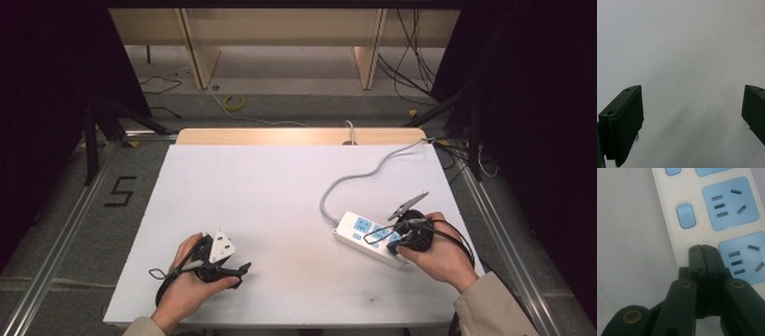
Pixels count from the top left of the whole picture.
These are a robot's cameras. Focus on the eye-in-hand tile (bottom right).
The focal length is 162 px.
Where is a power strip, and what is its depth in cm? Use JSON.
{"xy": [731, 209], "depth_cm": 11.3}
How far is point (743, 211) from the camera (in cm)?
11.3
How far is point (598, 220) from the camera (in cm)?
14.8
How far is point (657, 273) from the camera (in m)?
0.14
